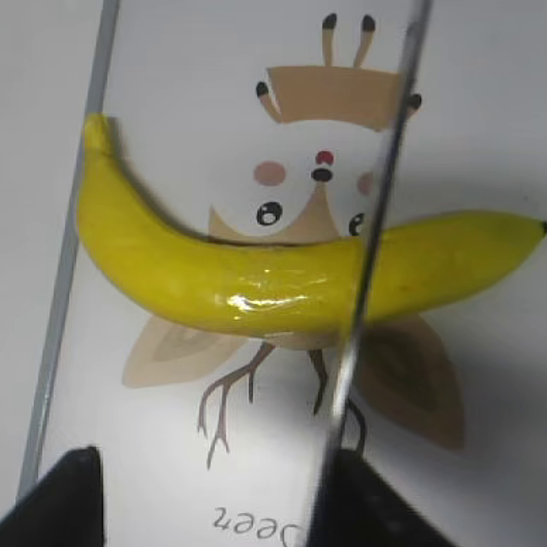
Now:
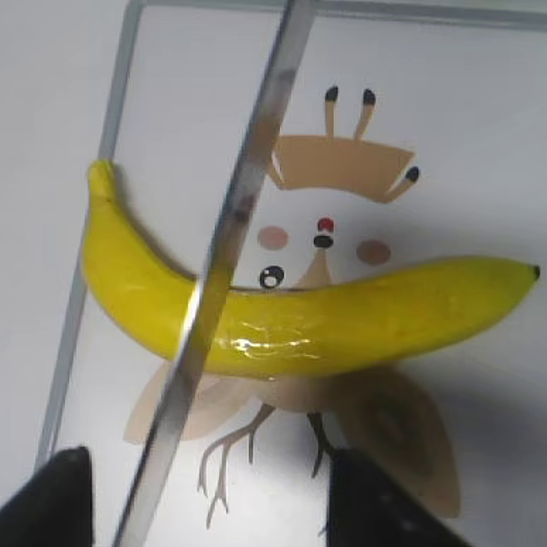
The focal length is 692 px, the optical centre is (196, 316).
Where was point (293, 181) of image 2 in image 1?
[290, 114]
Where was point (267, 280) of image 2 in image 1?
[265, 217]
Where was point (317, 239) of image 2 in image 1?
[316, 173]
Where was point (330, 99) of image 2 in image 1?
[327, 27]
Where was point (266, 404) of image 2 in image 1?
[266, 343]
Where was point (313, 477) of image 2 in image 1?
[314, 414]
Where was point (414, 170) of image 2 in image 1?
[417, 97]
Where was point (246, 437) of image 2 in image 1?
[246, 376]
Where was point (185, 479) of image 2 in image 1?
[185, 420]
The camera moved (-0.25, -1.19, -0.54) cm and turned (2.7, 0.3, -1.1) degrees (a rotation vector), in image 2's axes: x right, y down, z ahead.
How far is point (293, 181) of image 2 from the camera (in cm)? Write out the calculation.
In image 1: (290, 114)
Lens distortion: small
With the camera's turn undone = (290, 114) rotated by (-2.7, -0.3, 1.1) degrees = (289, 151)
Disparity in y = 151 - 181 = -30 px
Pixels from centre = 151 - 316 = -165 px
Depth = (focal length · move down - pixels from centre · move ahead) / disparity = (692 · (-1.19) - (-165) · (-0.54)) / (-30) = (-823.48 - 89.1) / (-30) = -912.58 / (-30) = 30.4 cm
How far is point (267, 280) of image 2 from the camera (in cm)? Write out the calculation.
In image 1: (265, 217)
Lens distortion: small
With the camera's turn undone = (265, 217) rotated by (-2.7, -0.3, 1.1) degrees = (263, 251)
Disparity in y = 251 - 280 = -29 px
Pixels from centre = 251 - 316 = -65 px
Depth = (focal length · move down - pixels from centre · move ahead) / disparity = (692 · (-1.19) - (-65) · (-0.54)) / (-29) = (-823.48 - 35.1) / (-29) = -858.58 / (-29) = 29.6 cm
